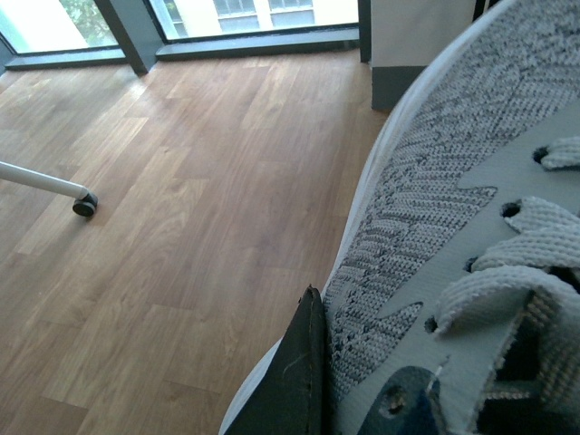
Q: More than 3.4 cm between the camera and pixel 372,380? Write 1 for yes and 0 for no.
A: 1
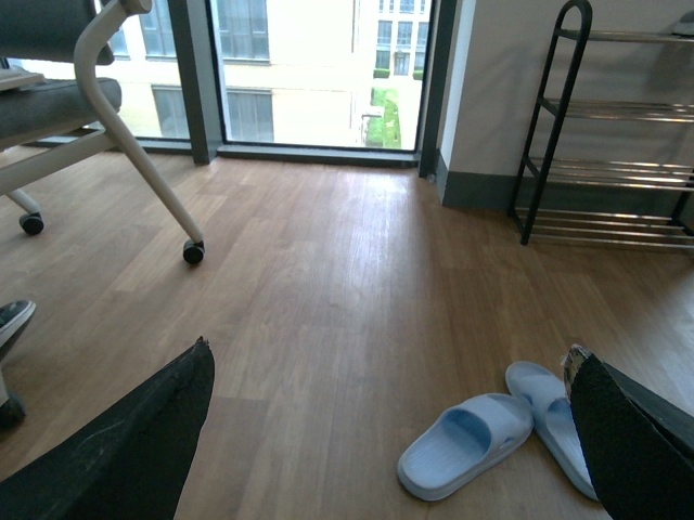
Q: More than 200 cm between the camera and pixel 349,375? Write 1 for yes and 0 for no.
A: 0
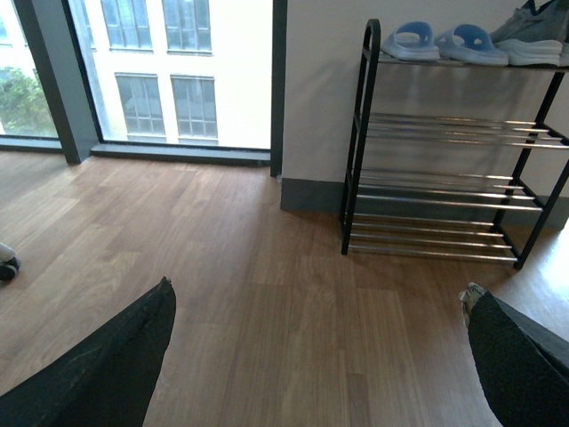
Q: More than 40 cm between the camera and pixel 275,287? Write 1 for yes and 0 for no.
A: 1
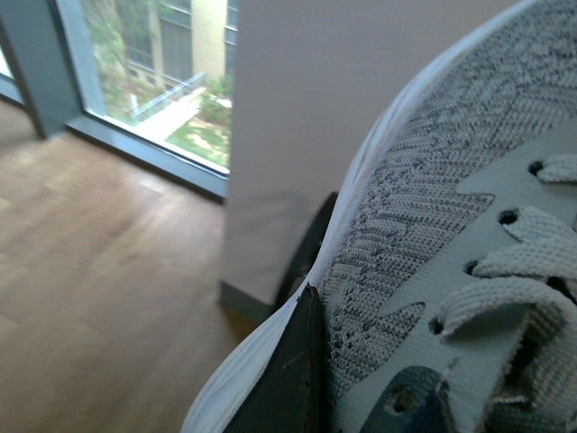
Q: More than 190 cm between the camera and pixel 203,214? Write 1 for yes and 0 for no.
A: 0
